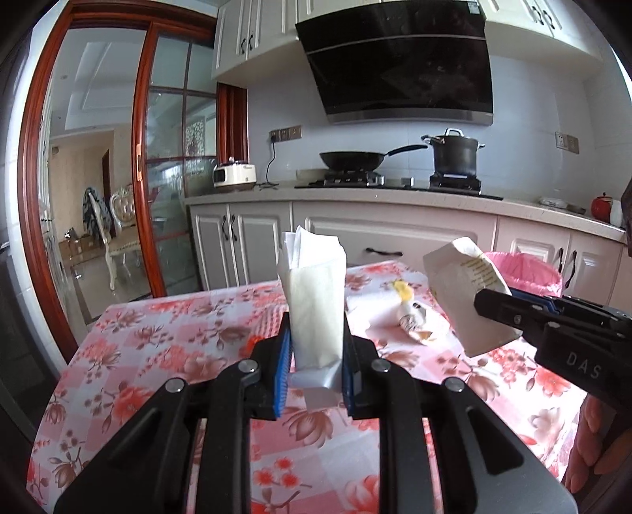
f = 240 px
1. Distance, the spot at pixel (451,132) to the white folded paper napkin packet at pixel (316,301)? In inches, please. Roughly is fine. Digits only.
41
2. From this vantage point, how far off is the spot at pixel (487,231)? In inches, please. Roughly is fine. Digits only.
24
